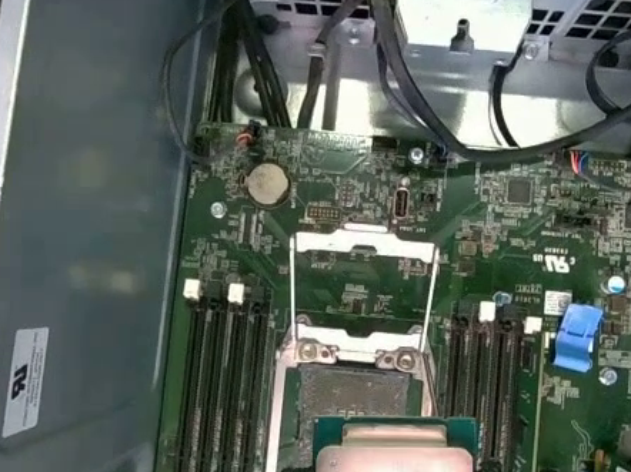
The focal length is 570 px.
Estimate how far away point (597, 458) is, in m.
0.259
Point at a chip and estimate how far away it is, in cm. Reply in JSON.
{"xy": [517, 187], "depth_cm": 27.8}
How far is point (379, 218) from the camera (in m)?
0.277
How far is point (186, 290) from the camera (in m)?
0.257
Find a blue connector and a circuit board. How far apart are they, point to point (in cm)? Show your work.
Blue connector: pixel (574, 340), depth ≈ 26.8 cm
Circuit board: pixel (530, 240), depth ≈ 27.6 cm
Gap in the image plane ≈ 5.1 cm
Depth gap = 27.6 - 26.8 = 0.8 cm
Total distance = √(gap in the image plane² + depth gap²) = √(5.1² + 0.8²) = 5.2 cm
